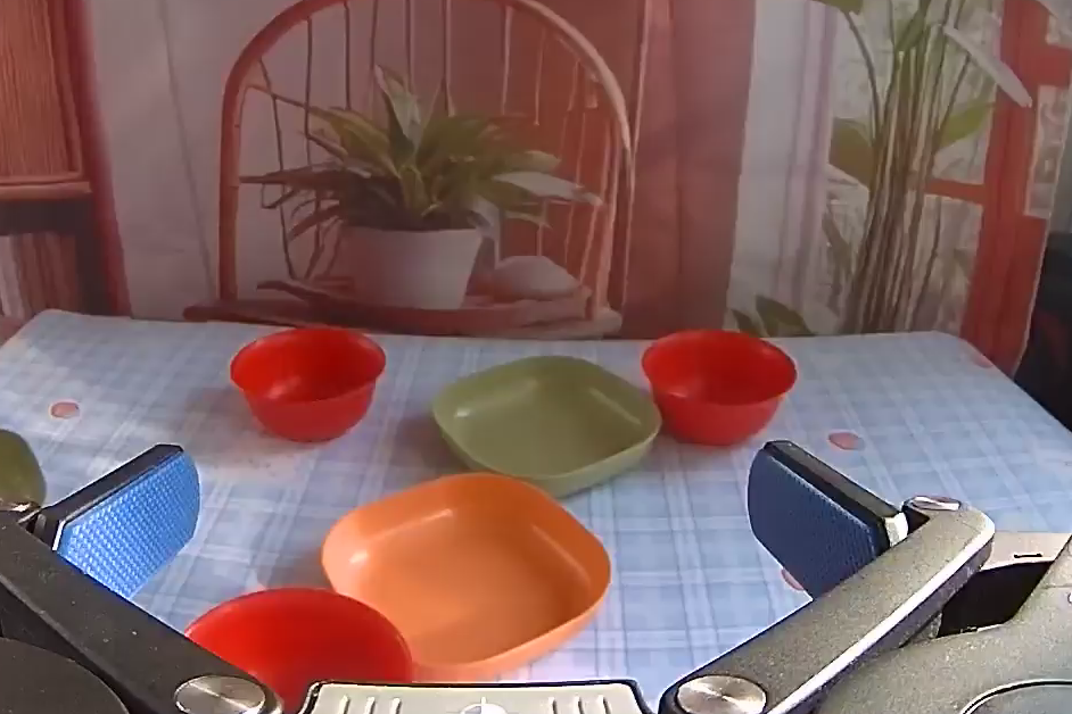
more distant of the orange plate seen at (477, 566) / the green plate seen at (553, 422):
green plate
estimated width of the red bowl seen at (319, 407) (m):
0.108
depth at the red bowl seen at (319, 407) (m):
0.579
